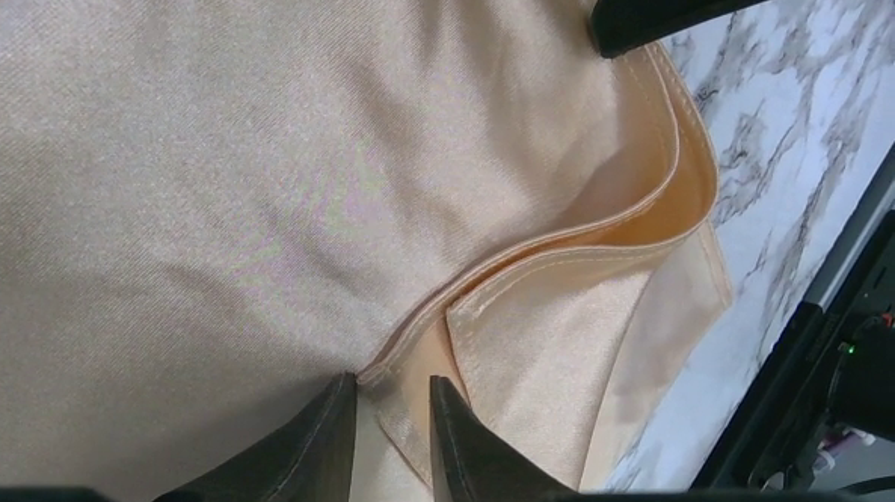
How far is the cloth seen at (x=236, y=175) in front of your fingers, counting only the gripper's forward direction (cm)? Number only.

2.0

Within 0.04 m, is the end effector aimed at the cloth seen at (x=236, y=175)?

no

